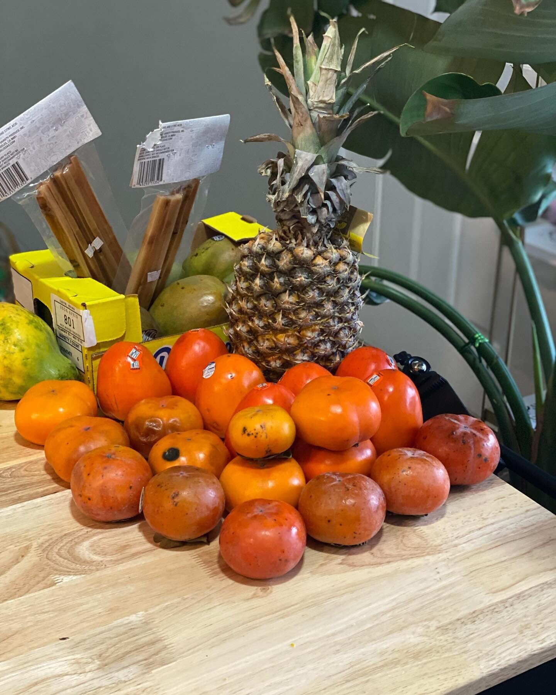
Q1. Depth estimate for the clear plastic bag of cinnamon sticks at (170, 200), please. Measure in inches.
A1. 41in

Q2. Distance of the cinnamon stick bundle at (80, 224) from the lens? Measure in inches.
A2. 41in

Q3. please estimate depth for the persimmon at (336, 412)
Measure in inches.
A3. 34in

